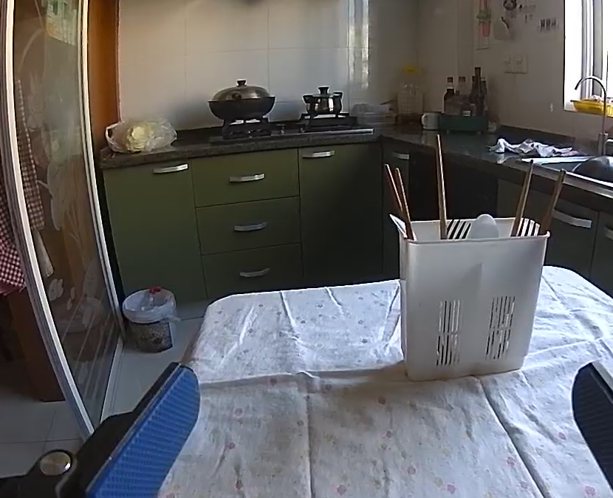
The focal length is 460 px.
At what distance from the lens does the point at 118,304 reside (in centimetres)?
192.3

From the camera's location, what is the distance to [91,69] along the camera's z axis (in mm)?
1735

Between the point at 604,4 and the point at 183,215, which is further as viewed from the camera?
the point at 183,215

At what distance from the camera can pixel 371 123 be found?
2.39 metres

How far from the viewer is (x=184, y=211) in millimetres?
1945

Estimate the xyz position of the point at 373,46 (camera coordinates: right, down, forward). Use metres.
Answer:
(0.355, -1.172, 2.429)

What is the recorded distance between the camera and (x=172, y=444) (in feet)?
0.33

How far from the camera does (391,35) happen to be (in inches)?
95.80

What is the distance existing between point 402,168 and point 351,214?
1.233 ft

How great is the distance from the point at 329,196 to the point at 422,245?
1.70m

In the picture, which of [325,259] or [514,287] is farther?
[325,259]

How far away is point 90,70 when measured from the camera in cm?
173.3

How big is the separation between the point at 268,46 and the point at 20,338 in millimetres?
1866

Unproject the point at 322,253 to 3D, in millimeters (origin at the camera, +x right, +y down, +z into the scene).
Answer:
(75, 19, 2168)

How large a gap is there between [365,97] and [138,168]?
1367 mm

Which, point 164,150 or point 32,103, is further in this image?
point 164,150

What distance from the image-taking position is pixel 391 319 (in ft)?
1.92

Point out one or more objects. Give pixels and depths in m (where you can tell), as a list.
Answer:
- white spoon (483, 226)
- white slotted utensil holder (472, 302): 0.416 m
- glass sliding door (49, 173)
